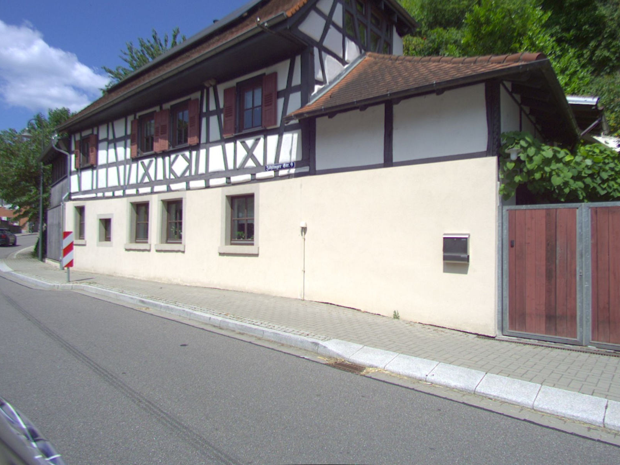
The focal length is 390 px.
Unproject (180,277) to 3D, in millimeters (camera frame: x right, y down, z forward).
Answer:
(-3406, 1142, 10372)

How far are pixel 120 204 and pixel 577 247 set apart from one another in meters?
12.0

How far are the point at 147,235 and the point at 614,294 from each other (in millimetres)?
11392

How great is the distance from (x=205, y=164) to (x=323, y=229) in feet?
14.3

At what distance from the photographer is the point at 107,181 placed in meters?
13.4

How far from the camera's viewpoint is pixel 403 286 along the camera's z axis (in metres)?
6.51

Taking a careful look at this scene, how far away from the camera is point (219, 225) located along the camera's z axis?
31.2ft

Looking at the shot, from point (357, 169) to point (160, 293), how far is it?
522 cm

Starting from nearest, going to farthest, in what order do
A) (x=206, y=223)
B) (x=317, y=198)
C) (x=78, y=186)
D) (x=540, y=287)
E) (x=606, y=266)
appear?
(x=606, y=266) → (x=540, y=287) → (x=317, y=198) → (x=206, y=223) → (x=78, y=186)

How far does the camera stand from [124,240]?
1223cm

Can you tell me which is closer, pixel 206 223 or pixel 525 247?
pixel 525 247

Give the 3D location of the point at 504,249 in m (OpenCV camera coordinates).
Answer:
(2.89, 0.24, 5.63)

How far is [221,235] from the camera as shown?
374 inches

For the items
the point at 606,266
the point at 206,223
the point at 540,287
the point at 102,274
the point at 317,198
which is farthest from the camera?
the point at 102,274

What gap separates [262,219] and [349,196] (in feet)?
7.64

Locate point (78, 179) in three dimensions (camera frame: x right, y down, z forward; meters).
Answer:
(-8.67, -1.92, 14.95)

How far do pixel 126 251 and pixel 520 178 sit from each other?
1096cm

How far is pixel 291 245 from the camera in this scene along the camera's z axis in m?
8.08

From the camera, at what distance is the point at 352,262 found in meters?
7.15

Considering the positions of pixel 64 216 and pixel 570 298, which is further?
pixel 64 216

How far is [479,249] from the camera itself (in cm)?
572

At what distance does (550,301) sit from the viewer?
17.3ft
